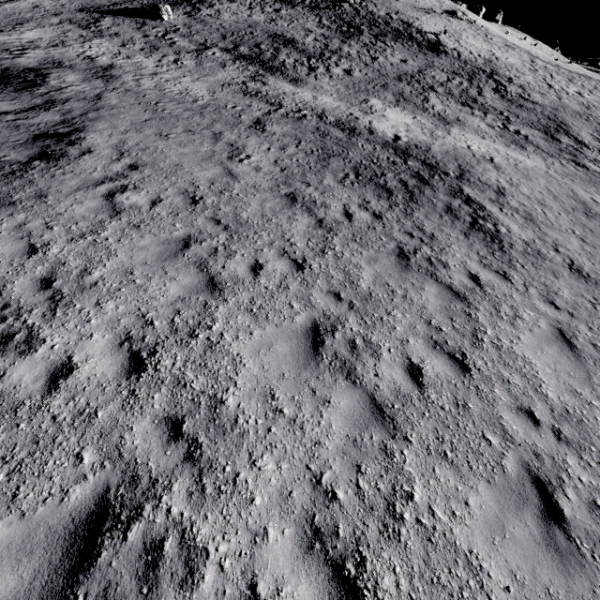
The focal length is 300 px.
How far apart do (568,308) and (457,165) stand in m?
9.40

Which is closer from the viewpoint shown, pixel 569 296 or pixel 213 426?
pixel 213 426

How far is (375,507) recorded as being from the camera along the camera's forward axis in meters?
3.84

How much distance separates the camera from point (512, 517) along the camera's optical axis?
3992 mm

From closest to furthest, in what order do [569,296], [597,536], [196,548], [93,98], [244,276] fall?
1. [196,548]
2. [597,536]
3. [244,276]
4. [569,296]
5. [93,98]

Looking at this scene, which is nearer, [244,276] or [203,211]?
[244,276]

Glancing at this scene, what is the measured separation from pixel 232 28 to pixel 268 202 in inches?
1203

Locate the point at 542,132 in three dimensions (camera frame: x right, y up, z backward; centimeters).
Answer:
(1751, 1209, -2167)

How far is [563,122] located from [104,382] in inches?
1362

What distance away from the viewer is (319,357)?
5.46m

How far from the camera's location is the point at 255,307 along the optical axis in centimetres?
618

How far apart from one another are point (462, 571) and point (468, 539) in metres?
0.36

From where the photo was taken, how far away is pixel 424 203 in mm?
11109

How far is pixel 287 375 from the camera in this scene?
5094 millimetres

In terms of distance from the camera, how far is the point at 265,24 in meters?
31.0

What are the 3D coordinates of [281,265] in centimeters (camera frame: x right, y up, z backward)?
(-45, 84, -733)

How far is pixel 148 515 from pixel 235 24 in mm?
40006

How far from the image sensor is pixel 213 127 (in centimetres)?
1340

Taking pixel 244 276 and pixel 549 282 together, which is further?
pixel 549 282

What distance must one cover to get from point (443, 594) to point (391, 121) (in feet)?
69.3

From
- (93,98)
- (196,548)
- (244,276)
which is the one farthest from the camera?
(93,98)

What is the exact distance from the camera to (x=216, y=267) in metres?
6.94

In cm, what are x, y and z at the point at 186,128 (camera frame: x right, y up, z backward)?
(-490, 736, -1290)
